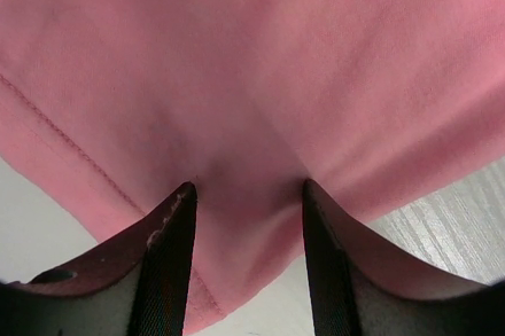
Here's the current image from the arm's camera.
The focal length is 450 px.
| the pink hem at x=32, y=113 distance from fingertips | 7.1 cm |
